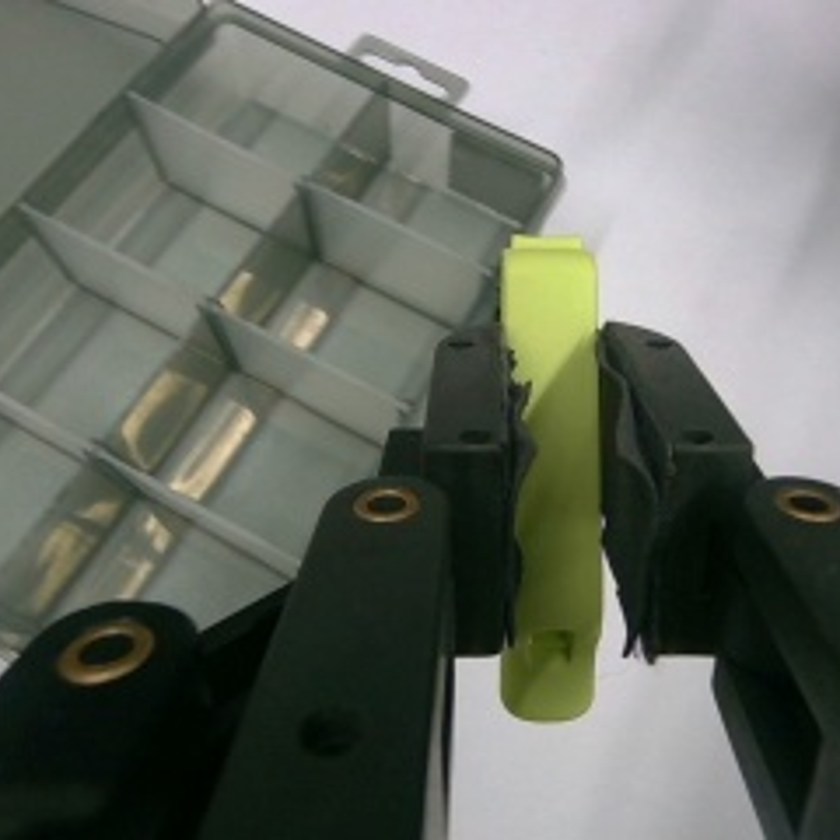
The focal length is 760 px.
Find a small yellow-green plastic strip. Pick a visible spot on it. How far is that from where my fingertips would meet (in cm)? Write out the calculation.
Where the fingertips would meet: at (534, 387), depth ≈ 10.8 cm
Small yellow-green plastic strip: at (547, 274), depth ≈ 9.6 cm
Forward = object depth − fingertip depth = 9.6 − 10.8 = -1.2 cm
Right of the fingertips ≈ 0.1 cm
Down from the fingertips ≈ -1.4 cm
Total distance = √(forward² + right² + down²) = √((-1.2)² + 0.1² + (-1.4)²) = 1.8 cm
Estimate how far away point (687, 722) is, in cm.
22.1
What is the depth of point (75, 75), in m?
0.278
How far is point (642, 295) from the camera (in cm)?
27.4
